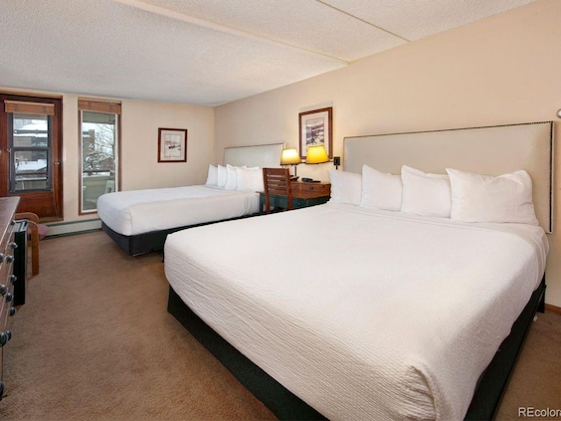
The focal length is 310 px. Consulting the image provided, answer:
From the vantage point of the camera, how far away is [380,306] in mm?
1155

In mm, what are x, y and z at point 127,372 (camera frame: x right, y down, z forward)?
(-906, 959, 1773)

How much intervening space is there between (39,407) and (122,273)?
1.96m

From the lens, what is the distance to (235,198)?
180 inches

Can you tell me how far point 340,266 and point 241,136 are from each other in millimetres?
4855

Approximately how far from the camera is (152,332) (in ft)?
7.18

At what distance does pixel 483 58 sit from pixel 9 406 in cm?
420

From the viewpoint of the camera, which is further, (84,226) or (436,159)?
(84,226)

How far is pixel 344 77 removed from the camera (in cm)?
402

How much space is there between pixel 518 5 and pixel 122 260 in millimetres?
4703

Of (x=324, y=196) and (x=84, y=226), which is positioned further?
(x=84, y=226)

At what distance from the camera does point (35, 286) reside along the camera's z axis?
290 cm

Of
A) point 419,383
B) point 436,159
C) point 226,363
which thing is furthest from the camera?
point 436,159

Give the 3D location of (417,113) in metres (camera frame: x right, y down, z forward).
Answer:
(1.45, -1.03, 3.35)

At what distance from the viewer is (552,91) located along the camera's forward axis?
8.35 ft

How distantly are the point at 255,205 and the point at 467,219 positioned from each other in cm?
300

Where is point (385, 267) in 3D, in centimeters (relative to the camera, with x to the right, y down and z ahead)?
(52, 28, 155)

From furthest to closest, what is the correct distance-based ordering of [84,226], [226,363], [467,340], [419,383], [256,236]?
1. [84,226]
2. [256,236]
3. [226,363]
4. [467,340]
5. [419,383]

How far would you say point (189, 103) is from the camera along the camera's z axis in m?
6.16

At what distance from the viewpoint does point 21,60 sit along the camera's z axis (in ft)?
11.0

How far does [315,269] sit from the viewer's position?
1514 millimetres

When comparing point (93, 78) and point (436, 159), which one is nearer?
point (436, 159)

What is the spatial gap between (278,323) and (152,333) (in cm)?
140
